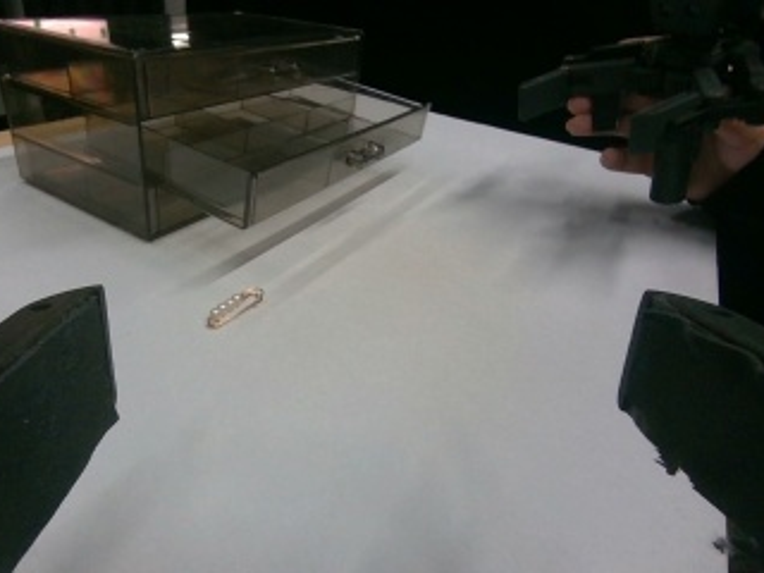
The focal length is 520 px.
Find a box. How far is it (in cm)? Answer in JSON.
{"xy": [192, 115], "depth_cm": 29.8}
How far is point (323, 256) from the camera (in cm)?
31.4
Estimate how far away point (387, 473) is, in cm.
18.6
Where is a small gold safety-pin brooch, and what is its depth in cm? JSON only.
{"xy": [249, 297], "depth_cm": 27.0}
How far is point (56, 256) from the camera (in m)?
0.29
